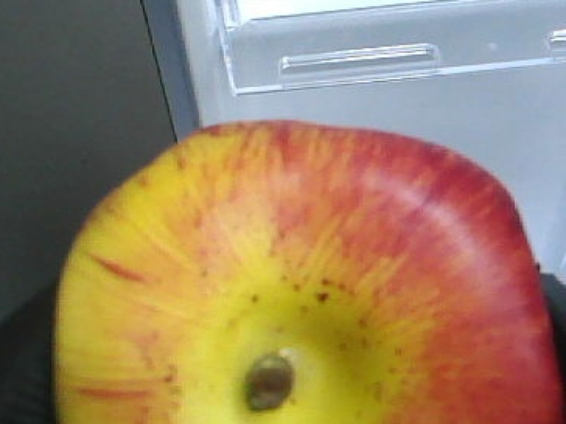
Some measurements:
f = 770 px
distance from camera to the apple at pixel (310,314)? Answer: 90 millimeters
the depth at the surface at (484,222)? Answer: 95 millimeters
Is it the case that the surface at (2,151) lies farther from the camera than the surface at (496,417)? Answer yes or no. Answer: Yes
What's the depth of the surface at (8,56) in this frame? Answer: 2117 millimeters
